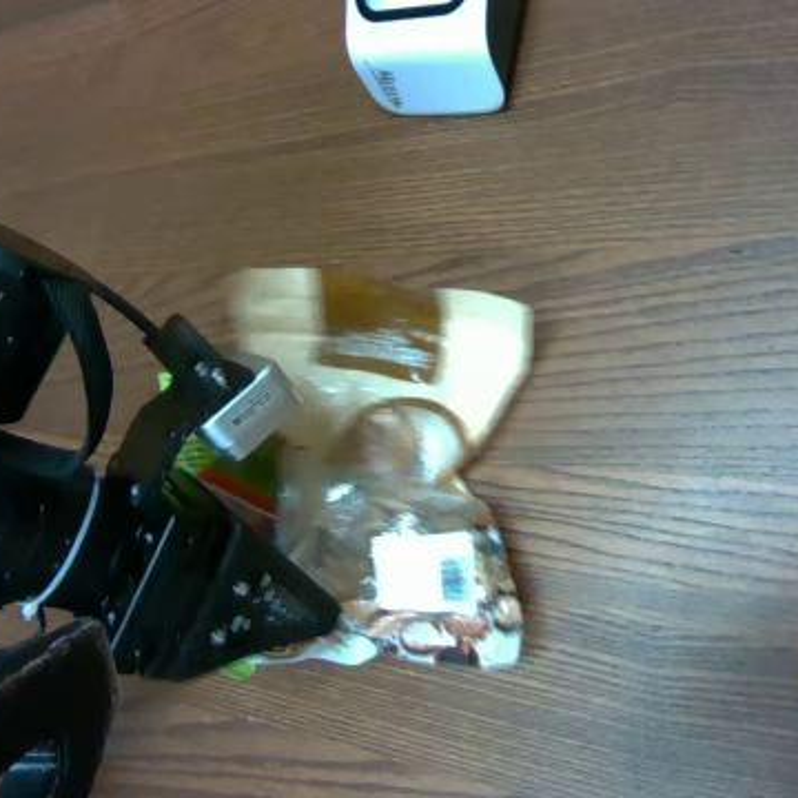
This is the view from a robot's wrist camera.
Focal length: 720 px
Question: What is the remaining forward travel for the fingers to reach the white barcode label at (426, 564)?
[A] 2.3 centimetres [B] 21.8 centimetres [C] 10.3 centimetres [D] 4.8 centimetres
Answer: B

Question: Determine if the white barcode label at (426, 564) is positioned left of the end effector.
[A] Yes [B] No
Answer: A

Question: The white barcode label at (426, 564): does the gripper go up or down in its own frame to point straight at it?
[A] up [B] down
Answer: B

